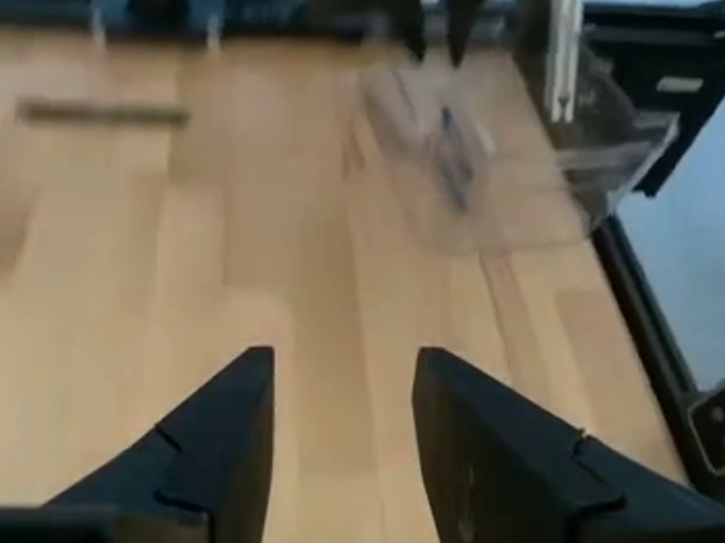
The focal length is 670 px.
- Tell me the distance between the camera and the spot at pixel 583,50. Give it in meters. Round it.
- 0.62 meters from the camera.
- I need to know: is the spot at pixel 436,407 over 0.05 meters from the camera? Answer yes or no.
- yes
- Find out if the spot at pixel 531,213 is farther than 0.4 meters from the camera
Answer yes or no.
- yes
